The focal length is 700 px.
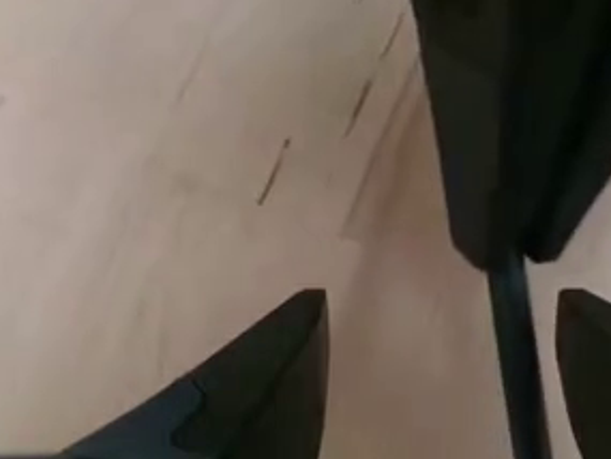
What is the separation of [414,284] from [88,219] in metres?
0.061

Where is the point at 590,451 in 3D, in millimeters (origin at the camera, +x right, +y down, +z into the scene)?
(38, 30, 90)

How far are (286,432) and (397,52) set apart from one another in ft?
0.278

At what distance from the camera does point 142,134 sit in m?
0.134

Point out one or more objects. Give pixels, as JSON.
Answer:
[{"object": "thin dark makeup brush", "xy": [517, 391]}]

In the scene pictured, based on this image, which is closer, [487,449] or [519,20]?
[519,20]

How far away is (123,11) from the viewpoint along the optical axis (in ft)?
0.454

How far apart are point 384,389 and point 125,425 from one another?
0.066 meters

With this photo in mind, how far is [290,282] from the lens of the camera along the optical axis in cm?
12.9

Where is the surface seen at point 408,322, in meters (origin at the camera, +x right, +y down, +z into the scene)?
(0.019, 0.017, 0.128)

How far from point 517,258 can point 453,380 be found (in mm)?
31

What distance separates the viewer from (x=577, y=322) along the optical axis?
0.091m

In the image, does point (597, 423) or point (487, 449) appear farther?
point (487, 449)

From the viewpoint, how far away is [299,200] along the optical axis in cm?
13.2

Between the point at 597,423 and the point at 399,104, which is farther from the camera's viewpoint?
the point at 399,104

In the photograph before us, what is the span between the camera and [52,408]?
0.409 feet

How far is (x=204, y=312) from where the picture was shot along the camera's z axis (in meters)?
0.128

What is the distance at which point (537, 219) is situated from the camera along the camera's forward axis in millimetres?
101
